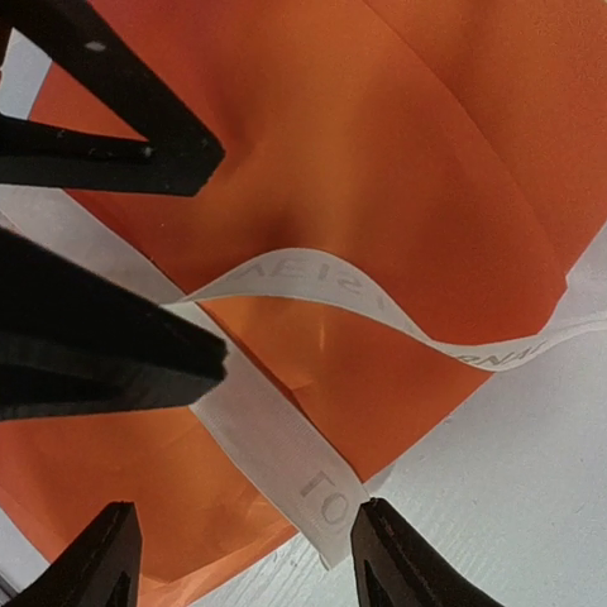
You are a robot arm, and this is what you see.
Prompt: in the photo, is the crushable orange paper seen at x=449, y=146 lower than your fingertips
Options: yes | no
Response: no

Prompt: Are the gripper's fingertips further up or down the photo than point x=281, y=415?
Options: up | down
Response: down

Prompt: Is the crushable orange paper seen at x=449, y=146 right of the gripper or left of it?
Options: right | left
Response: right

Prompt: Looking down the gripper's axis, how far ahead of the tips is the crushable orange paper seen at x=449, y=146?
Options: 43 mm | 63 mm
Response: 63 mm

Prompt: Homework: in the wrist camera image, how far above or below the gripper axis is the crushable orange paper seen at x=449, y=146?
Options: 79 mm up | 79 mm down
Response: 79 mm up

